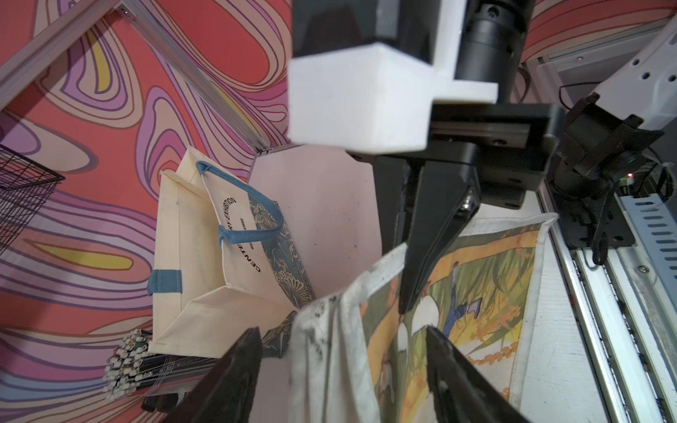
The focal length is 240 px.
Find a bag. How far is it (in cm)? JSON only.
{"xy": [226, 281], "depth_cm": 26.4}
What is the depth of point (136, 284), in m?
0.495
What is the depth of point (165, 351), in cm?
27.3
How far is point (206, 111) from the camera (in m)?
0.682
